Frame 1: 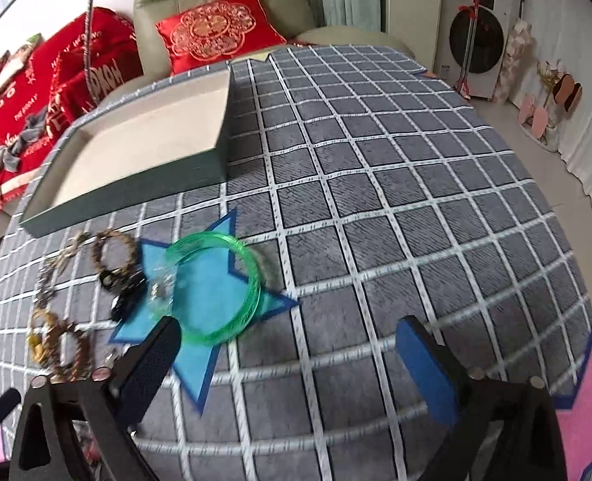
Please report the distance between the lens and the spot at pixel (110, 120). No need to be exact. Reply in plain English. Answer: Its depth is about 31 cm.
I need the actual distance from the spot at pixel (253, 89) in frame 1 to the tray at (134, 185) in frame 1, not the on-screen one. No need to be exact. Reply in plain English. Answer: Around 21 cm, point to point.
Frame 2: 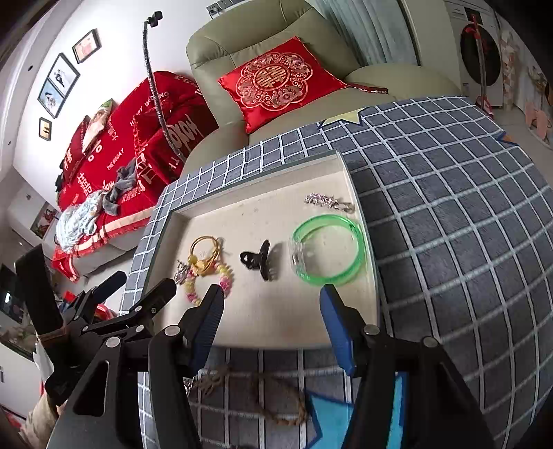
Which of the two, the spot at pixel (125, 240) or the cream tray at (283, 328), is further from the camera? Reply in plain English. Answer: The spot at pixel (125, 240).
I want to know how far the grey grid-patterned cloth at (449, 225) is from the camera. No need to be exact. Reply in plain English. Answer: 16 cm or so.
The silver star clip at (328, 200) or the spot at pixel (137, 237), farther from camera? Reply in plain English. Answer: Looks like the spot at pixel (137, 237).
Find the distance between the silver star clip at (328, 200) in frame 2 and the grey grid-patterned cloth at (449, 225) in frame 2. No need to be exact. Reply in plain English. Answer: 14 cm
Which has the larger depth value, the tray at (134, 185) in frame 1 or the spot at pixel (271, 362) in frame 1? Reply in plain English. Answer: Farther: the tray at (134, 185) in frame 1
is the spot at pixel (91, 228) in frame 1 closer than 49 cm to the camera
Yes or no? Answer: Yes
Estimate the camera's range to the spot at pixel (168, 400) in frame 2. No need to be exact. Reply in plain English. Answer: Roughly 4 cm.
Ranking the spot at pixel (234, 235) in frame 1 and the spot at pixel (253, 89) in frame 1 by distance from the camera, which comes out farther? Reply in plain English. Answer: Probably the spot at pixel (253, 89) in frame 1.
